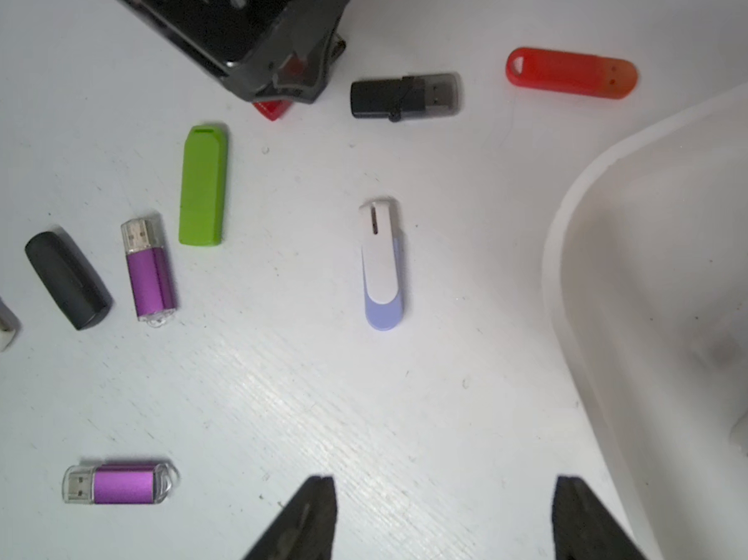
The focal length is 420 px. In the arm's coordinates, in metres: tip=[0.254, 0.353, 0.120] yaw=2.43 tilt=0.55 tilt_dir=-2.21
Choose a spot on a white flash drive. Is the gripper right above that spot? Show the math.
White flash drive: pixel (380, 246)
Where the gripper would land: (446, 392)
Error right in the picture ≈ -0.033 m
Error up in the picture ≈ 0.067 m
Picture right, in the arm's axes = (cos(yaw), sin(yaw)) = (cos(2.43), sin(2.43)) = (-0.757, 0.653)
Picture up, in the arm's axes = (-sin(yaw), cos(yaw)) = (-0.653, -0.757)
Move = error right × picture right + error up × picture up = -0.033 × (-0.757, 0.653) + 0.067 × (-0.653, -0.757) = (-0.019, -0.072) m
Goal = tip + move = (0.254, 0.353) + (-0.019, -0.072) = (0.235, 0.281) m
Distance to move = √((-0.019)² + (-0.072)²) = 0.074 m
Lined up (within 0.02 m)? 0.074 ≥ 0.02, so no
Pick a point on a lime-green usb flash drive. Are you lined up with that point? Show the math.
Lime-green usb flash drive: pixel (205, 149)
Where the gripper would land: (446, 392)
Error right in the picture ≈ -0.122 m
Error up in the picture ≈ 0.113 m
Picture right, in the arm's axes = (cos(yaw), sin(yaw)) = (cos(2.43), sin(2.43)) = (-0.757, 0.653)
Picture up, in the arm's axes = (-sin(yaw), cos(yaw)) = (-0.653, -0.757)
Move = error right × picture right + error up × picture up = -0.122 × (-0.757, 0.653) + 0.113 × (-0.653, -0.757) = (0.019, -0.165) m
Goal = tip + move = (0.254, 0.353) + (0.019, -0.165) = (0.273, 0.188) m
Distance to move = √(0.019² + (-0.165)²) = 0.166 m
Lined up (within 0.02 m)? 0.166 ≥ 0.02, so no
